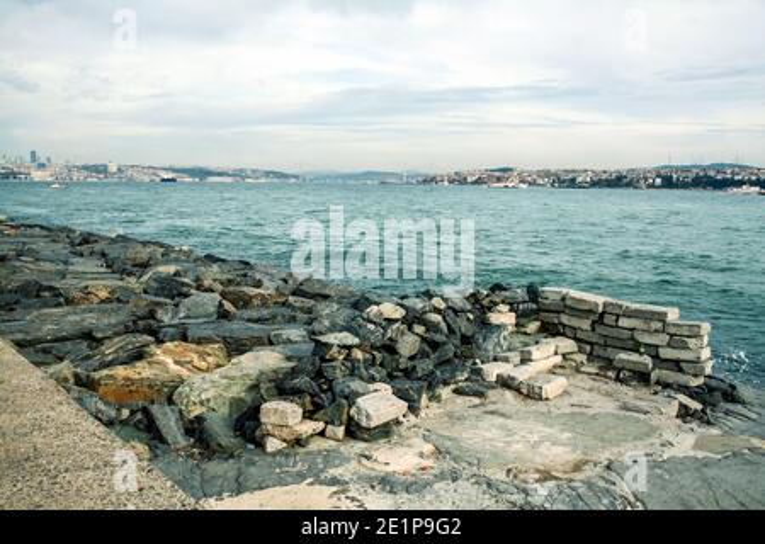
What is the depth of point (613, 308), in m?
8.469
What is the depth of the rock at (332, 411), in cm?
572.7
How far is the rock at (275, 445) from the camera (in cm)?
535.2
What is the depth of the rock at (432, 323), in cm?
840.6
